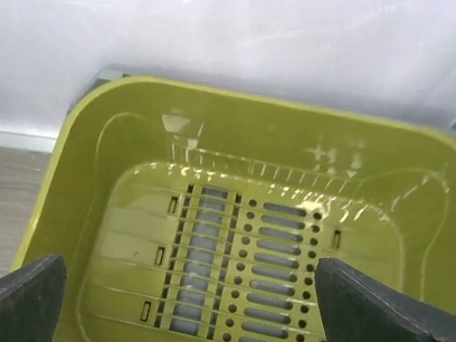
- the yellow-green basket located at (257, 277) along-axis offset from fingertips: 191 mm
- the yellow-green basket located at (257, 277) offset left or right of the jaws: 75 mm to the right
